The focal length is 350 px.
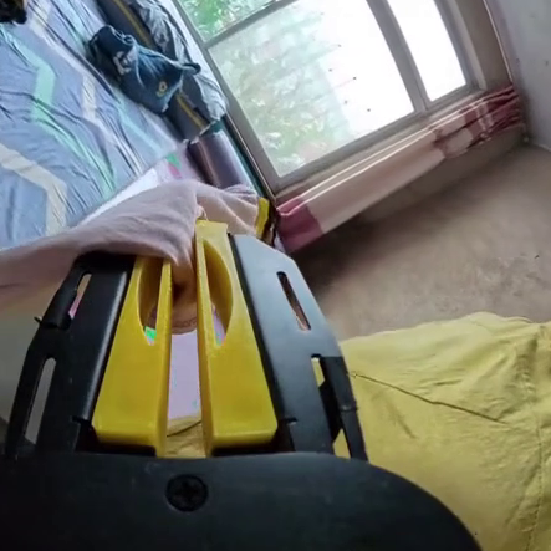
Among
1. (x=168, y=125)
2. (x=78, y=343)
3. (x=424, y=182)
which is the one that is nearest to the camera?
(x=78, y=343)

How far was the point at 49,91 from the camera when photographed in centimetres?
67.1

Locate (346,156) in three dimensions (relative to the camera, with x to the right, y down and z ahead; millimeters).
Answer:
(547, -860, 2490)

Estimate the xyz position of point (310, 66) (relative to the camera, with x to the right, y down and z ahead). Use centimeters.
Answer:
(30.3, -145.5, 221.4)

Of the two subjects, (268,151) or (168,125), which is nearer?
(168,125)

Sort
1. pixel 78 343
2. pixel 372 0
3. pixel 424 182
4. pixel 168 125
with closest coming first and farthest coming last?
pixel 78 343 < pixel 168 125 < pixel 372 0 < pixel 424 182

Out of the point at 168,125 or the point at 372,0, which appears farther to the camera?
the point at 372,0

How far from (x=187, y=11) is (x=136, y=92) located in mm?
1304

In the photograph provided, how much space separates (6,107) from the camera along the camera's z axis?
0.51m

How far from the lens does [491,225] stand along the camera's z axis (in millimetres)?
2003

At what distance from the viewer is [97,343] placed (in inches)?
2.90

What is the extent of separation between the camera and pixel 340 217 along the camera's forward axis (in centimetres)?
234.2

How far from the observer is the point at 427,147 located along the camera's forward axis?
2188mm

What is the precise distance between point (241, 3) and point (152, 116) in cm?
133.9

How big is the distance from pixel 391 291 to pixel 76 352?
6.953ft

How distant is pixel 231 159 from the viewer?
1908mm

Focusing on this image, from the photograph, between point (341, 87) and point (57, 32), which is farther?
point (341, 87)

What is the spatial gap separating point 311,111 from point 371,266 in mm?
1181

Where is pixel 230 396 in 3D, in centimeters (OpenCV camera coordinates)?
(-0.9, 2.6, 7.3)

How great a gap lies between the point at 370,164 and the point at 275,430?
2381 mm

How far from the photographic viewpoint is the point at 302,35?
82.17 inches

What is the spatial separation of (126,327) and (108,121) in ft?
3.70

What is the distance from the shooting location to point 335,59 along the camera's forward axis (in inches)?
86.29
